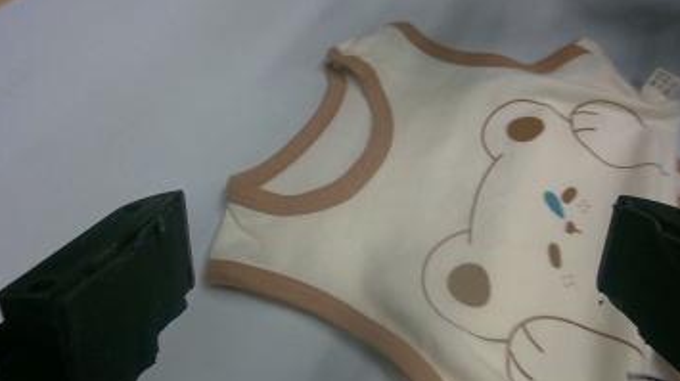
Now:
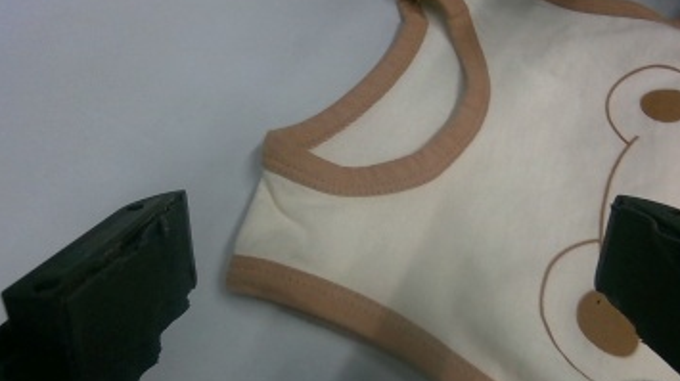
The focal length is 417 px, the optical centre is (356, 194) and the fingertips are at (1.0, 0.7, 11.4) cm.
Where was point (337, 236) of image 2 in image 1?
[280, 243]
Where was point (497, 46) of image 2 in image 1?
[399, 97]
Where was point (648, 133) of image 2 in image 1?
[510, 150]
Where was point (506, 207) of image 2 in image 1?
[402, 214]
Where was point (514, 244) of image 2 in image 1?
[405, 239]
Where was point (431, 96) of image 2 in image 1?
[349, 140]
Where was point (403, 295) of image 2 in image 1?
[327, 279]
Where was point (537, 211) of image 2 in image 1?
[424, 215]
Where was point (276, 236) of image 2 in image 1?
[238, 245]
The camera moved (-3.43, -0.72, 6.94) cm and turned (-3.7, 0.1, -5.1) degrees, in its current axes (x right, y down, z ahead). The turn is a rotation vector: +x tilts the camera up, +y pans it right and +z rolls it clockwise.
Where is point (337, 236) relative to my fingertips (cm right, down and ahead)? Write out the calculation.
Same point in image 1: (280, 243)
Lens distortion: small
Without the rotation = (280, 243) rotated by (3.7, -0.1, 5.1) degrees = (277, 209)
Shift in x = 277 − 337 = -60 px
Pixels from centre = 277 − 356 = -79 px
Depth = (focal length × move right − pixels from centre × move ahead) / shift = (417 × (-3.43) − (-79) × 6.94) / (-60) = (-1430.31 − (-548.26)) / (-60) = -882.05 / (-60) = 14.7 cm
Right of the camera = (x − centre x) × depth / focal length = (337 − 356) × 14.7 / 417 = -0.7 cm
Down from the camera = (y − centre y) × depth / focal length = (236 − 194) × 14.7 / 417 = 1.5 cm
Offset = (right, down, depth) − fingertips = (-0.7, 1.5, 14.7) − (1.0, 0.7, 11.4) = (-1.7, 0.8, 3.3) cm
Between the fingers? no
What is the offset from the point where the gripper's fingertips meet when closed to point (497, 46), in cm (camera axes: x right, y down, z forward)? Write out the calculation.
Same point in image 1: (399, 97)
Lens distortion: small
Without the rotation = (399, 97) rotated by (3.7, -0.1, 5.1) degrees = (409, 72)
Shift in x = 409 − 497 = -88 px
Pixels from centre = 409 − 356 = 53 px
Depth = (focal length × move right − pixels from centre × move ahead) / shift = (417 × (-3.43) − 53 × 6.94) / (-88) = (-1430.31 − 367.82) / (-88) = -1798.13 / (-88) = 20.4 cm
Right of the camera = (x − centre x) × depth / focal length = (497 − 356) × 20.4 / 417 = 6.9 cm
Down from the camera = (y − centre y) × depth / focal length = (46 − 194) × 20.4 / 417 = -7.2 cm
Offset = (right, down, depth) − fingertips = (6.9, -7.2, 20.4) − (1.0, 0.7, 11.4) = (5.9, -7.9, 9.0) cm
Between the fingers? no
